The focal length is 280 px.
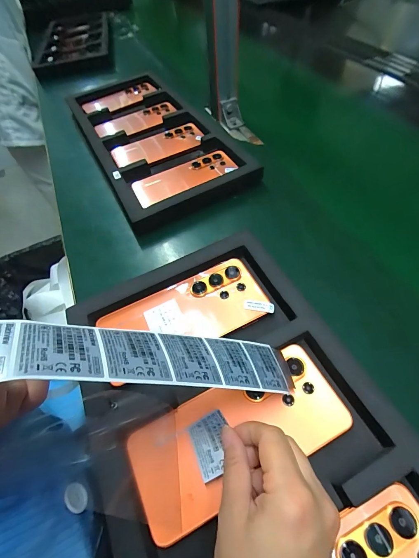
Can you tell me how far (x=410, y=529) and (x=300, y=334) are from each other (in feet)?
0.46

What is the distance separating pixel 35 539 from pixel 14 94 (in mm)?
1052

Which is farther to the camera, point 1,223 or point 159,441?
point 1,223

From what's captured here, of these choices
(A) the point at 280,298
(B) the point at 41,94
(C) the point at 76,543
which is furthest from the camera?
(B) the point at 41,94

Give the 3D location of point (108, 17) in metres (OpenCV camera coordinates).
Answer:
(-0.365, -0.942, 1.003)

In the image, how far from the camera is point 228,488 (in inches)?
6.76

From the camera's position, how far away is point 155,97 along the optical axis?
1.982 feet

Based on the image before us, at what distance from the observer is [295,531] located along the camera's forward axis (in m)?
0.14

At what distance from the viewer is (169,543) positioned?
0.19m

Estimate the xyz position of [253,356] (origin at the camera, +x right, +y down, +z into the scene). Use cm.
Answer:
(3.4, 6.0, 21.7)

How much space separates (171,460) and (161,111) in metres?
0.62

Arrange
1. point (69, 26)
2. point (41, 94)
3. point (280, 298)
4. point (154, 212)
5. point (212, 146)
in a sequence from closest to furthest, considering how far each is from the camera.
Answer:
point (280, 298) → point (154, 212) → point (212, 146) → point (41, 94) → point (69, 26)

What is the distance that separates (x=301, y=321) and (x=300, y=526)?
0.15 meters

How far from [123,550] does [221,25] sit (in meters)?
0.91

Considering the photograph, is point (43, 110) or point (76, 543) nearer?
point (76, 543)

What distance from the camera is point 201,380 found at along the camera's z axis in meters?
0.16

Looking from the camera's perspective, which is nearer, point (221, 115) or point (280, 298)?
point (280, 298)

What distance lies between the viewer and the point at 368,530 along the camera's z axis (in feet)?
0.60

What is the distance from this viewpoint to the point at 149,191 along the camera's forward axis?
468mm

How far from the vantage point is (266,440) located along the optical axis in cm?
17.5

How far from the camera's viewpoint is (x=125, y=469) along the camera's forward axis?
0.22 metres

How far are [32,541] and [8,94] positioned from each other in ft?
3.48

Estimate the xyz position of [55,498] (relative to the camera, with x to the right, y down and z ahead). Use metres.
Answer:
(-0.106, 0.152, 0.193)
